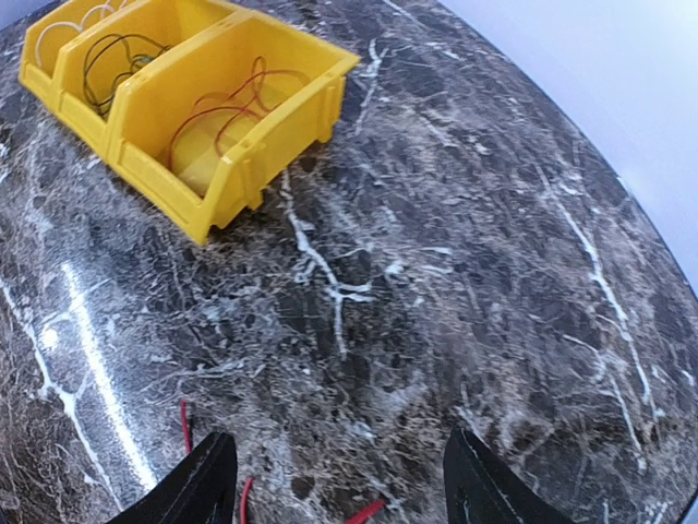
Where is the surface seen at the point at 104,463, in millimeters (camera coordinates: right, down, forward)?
(-163, 139, 198)

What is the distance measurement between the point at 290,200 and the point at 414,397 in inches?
6.94

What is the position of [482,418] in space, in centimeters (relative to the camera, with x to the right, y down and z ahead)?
(10.4, 11.2, 24.1)

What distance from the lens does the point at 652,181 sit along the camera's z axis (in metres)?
0.344

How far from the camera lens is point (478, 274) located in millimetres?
286

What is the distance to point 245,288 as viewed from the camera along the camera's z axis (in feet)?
0.857

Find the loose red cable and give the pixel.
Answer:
[244, 497]

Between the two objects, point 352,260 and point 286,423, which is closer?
point 286,423

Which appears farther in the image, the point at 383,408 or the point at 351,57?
the point at 351,57

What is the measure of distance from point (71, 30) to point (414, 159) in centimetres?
42.3

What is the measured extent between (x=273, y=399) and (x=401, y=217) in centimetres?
17.0

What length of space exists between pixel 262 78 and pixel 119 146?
0.156 meters

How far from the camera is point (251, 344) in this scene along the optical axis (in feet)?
0.808

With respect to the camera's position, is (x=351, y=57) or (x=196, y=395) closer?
(x=196, y=395)

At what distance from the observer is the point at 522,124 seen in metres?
0.367

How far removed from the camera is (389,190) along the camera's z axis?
12.11 inches

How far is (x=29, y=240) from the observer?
0.831ft

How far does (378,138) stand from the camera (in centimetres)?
33.0
